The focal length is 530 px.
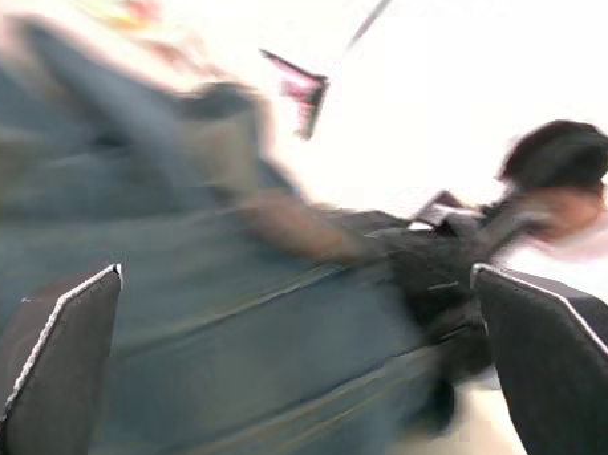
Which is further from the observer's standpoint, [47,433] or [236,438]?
[236,438]

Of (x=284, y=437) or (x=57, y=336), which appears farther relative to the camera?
(x=284, y=437)

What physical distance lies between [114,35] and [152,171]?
0.284 metres

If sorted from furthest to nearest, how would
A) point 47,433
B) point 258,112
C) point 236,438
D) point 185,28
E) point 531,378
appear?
point 185,28 > point 258,112 > point 236,438 > point 531,378 > point 47,433

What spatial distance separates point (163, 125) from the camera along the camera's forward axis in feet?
1.105

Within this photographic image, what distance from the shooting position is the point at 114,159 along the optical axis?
0.868ft

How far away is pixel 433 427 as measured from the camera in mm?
279

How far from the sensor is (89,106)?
0.296 m

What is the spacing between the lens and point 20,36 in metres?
0.324

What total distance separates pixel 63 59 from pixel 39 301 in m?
0.306

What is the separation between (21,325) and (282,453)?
0.448 ft

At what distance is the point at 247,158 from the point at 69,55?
14.1 cm

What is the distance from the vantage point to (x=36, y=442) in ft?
0.202

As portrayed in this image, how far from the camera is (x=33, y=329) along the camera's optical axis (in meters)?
0.067

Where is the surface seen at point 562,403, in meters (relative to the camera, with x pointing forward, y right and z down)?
(0.078, 0.037, 0.026)

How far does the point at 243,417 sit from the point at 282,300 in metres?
0.060

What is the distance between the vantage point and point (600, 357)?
72mm

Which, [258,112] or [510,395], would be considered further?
[258,112]

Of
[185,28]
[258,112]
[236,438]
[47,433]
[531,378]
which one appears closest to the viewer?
[47,433]

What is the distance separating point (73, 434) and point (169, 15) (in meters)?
0.652

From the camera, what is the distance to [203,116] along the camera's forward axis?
1.323 feet

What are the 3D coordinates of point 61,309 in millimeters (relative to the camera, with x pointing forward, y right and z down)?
(72, -35, 12)

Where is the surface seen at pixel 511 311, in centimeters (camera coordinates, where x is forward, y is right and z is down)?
(9.4, 3.6, 1.5)
